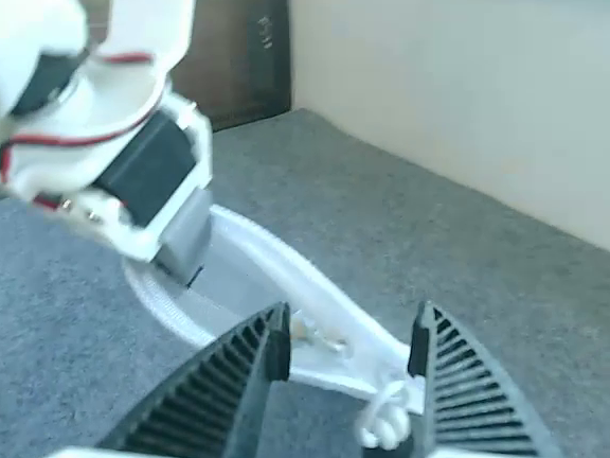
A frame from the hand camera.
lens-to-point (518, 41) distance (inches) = 17.0
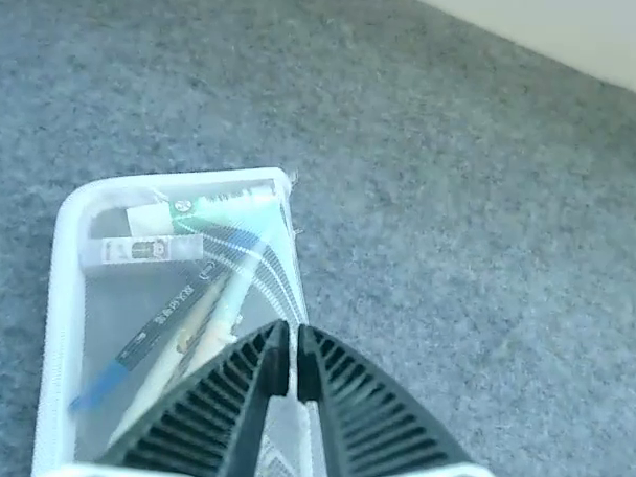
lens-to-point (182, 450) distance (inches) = 3.2
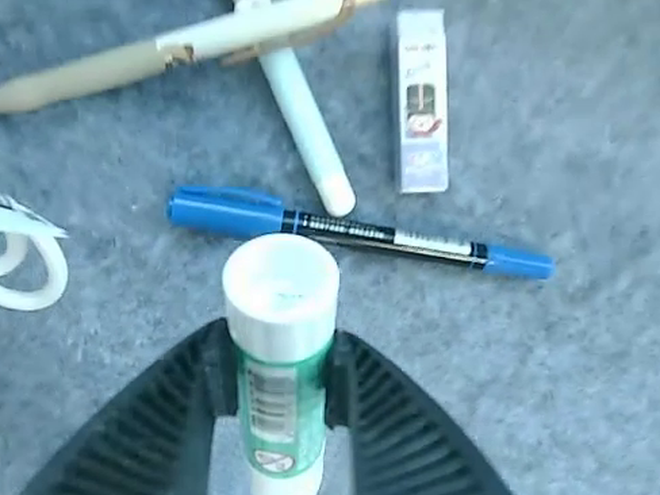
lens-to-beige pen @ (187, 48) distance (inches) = 7.6
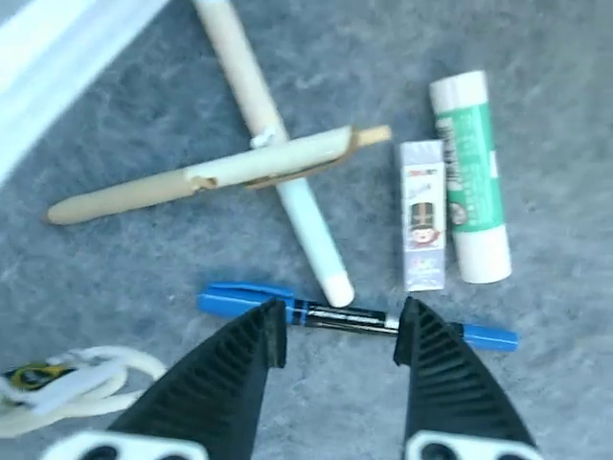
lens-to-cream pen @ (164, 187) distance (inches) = 6.6
